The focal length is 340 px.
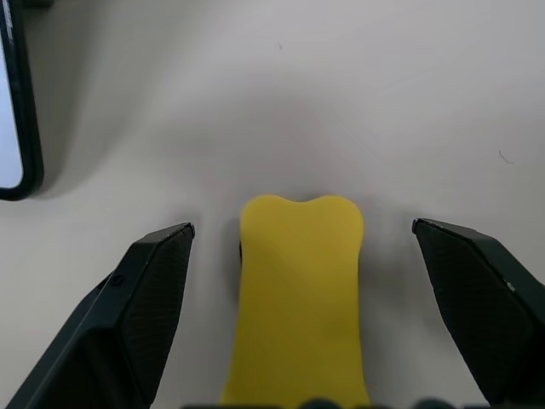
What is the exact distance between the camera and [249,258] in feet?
0.315

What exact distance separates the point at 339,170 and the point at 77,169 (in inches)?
4.01

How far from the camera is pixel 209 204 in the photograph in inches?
4.98

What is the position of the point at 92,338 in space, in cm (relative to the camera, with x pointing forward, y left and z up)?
(5.7, 3.0, -2.3)

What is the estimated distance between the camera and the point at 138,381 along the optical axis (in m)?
0.065

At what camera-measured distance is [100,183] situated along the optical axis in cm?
13.0

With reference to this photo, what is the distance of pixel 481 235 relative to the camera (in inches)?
3.11

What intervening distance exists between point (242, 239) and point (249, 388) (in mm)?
40

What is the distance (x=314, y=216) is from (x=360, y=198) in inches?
1.01

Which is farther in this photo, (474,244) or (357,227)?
(357,227)

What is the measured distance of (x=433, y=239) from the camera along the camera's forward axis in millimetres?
93

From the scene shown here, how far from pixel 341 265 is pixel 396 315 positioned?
2.7cm

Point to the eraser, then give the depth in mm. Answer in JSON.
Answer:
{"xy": [300, 290], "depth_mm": 90}

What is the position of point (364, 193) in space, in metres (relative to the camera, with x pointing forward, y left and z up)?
(0.122, -0.035, 0.004)

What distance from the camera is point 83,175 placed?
0.131 m

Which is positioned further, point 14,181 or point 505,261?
point 14,181

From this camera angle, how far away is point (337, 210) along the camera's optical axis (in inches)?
4.22
